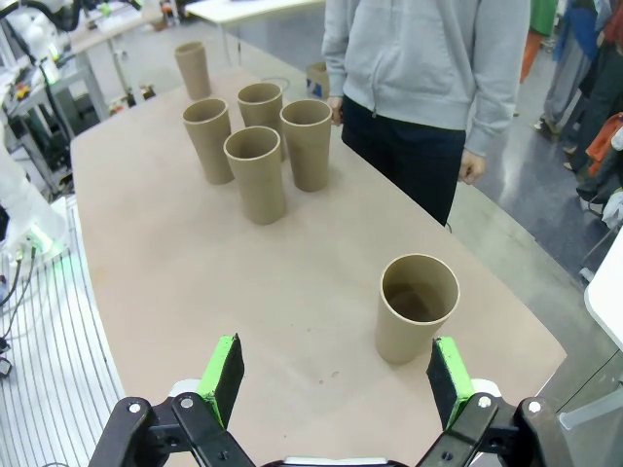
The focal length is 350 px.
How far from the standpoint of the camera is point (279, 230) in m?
0.624

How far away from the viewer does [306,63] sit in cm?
298.2

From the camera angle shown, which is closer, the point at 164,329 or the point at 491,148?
the point at 164,329

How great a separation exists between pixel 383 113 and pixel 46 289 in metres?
0.975

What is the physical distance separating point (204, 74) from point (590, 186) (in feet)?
7.231

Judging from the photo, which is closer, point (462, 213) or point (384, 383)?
point (384, 383)

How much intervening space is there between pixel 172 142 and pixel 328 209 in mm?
457

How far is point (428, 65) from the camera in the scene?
2.095 feet

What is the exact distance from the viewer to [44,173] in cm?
190.3

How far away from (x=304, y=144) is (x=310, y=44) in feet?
11.023

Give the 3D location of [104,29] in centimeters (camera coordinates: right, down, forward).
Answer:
(-134.4, -140.0, 168.1)

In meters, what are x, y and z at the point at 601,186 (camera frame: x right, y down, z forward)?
(1.582, -0.323, 1.429)

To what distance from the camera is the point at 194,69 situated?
0.845 m

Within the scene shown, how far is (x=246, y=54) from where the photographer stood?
3.217 metres

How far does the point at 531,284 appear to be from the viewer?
1513mm

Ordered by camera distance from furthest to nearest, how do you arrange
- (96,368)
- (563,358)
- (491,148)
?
1. (491,148)
2. (96,368)
3. (563,358)

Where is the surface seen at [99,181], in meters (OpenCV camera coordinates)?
(-0.519, -0.156, 0.741)

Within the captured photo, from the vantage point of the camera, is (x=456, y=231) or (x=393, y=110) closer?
(x=393, y=110)

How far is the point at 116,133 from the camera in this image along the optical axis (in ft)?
2.839

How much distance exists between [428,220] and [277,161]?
11.69 inches

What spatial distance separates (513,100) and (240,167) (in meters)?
0.581

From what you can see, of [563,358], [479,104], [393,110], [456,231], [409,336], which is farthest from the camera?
[456,231]

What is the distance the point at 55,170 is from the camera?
6.765 ft
